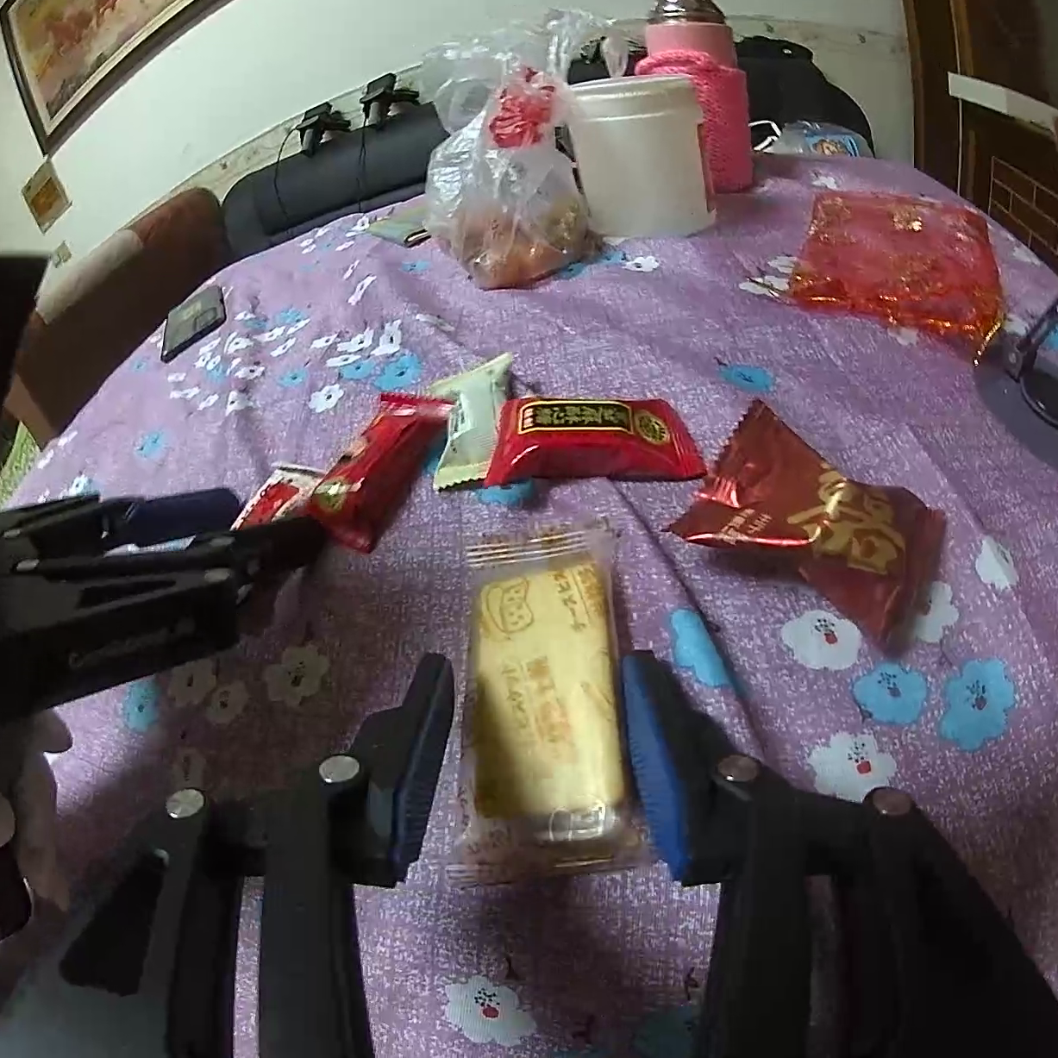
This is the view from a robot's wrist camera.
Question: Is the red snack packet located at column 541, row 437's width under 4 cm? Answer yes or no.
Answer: Yes.

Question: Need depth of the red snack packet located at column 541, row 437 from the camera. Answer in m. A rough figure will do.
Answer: ~0.16 m.

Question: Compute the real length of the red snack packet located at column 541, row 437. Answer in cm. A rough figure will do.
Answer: ~6 cm.

